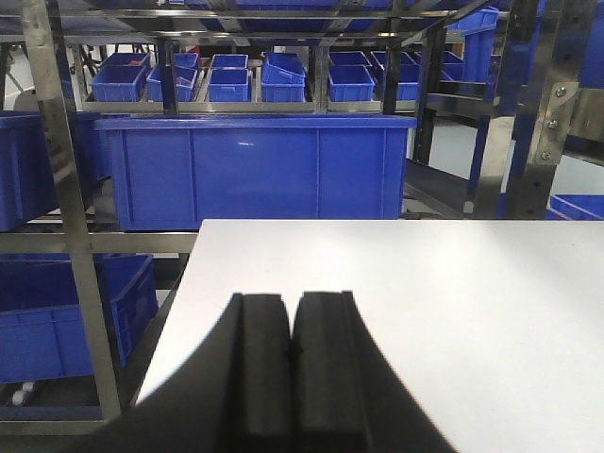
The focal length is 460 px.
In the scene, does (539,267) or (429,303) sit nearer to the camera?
(429,303)

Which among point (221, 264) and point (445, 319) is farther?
point (221, 264)

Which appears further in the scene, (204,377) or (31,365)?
(31,365)

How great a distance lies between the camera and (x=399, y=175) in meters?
0.702

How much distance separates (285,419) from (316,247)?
19.54 inches

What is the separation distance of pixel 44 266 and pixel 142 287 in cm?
35.7

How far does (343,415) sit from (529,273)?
518 millimetres

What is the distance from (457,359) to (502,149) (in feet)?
1.332

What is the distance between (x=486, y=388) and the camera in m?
0.365

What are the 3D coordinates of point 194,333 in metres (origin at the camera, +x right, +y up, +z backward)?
(-0.086, -0.115, -0.423)

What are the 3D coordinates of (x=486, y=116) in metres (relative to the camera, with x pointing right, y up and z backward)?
(0.291, 0.134, -0.697)

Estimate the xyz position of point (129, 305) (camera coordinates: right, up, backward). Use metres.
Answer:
(-0.353, -0.218, -1.034)

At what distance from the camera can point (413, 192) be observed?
1070 millimetres

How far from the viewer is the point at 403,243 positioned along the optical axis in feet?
1.906

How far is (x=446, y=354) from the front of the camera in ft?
1.309

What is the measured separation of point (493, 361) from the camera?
1.280 feet

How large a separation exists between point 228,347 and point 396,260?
47.6cm

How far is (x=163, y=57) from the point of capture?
129.8 centimetres

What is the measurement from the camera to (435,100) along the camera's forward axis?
1.238 metres

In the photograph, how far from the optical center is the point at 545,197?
75.7 cm

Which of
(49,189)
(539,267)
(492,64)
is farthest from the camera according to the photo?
(49,189)

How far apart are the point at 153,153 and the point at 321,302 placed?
626 mm

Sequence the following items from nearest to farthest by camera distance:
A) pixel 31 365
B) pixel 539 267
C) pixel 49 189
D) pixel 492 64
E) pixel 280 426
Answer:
1. pixel 280 426
2. pixel 539 267
3. pixel 492 64
4. pixel 49 189
5. pixel 31 365
